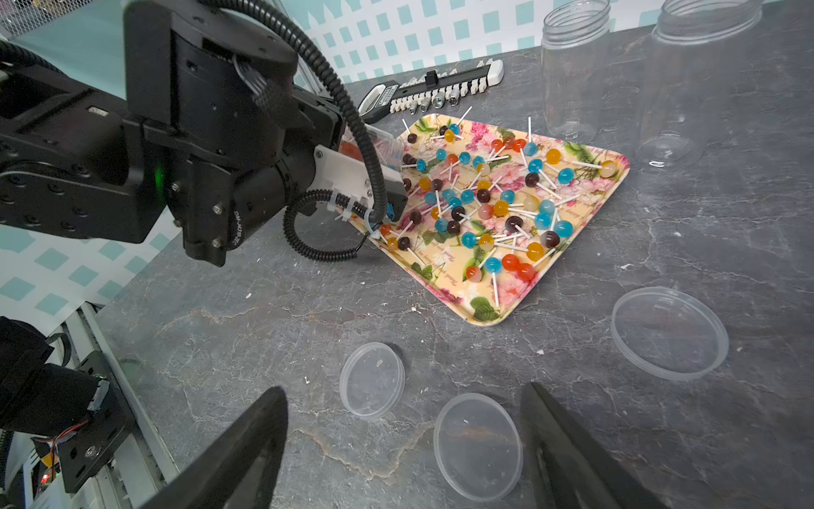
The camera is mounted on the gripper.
Scanning sideways across the image, starting from which edge, left or right, would the jar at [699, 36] turn up later?
Answer:
left
Would turning the camera right reduce the error in centring the lid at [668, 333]?
Answer:
yes
Reading the photo row by row from the top, which of the jar or the lid would you reach first?
Answer:
the jar
In pixel coordinates with the origin at the top-left and y increasing downward, which has the smaller y value: the lid or the jar?
Answer:
the jar
